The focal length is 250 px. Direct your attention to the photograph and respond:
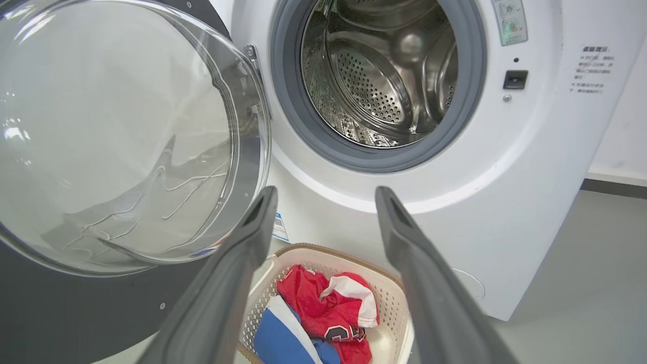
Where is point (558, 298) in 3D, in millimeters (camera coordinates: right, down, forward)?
(532, 268, 527)

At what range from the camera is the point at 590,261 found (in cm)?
58.4

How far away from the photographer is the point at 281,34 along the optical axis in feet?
1.353

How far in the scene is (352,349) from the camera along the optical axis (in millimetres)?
469

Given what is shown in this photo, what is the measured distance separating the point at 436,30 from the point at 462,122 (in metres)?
0.403

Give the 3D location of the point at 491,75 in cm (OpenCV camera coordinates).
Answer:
(21.1, -12.9, 30.1)

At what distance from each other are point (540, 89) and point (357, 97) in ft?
1.883

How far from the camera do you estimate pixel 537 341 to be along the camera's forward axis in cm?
46.5

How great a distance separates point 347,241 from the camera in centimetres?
58.5

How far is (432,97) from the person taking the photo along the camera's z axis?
0.699 metres

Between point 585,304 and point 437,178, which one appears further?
point 585,304

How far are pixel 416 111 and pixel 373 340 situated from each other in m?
0.617

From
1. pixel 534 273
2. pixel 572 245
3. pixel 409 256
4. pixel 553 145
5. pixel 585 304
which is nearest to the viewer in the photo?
pixel 409 256

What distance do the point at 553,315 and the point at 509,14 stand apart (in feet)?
1.973

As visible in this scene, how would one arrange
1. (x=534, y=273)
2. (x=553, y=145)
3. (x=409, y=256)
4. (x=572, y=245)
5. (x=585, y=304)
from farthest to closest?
(x=572, y=245) → (x=585, y=304) → (x=534, y=273) → (x=553, y=145) → (x=409, y=256)

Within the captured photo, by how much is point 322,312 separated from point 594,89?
0.526 meters

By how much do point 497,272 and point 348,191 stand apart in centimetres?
30.4

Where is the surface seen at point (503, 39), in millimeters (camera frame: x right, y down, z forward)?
(210, -161, 277)

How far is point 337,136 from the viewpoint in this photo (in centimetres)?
53.9

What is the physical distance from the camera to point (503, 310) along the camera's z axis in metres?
0.468

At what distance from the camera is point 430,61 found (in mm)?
653

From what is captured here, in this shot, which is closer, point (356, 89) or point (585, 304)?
point (585, 304)

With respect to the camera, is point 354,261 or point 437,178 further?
point 354,261
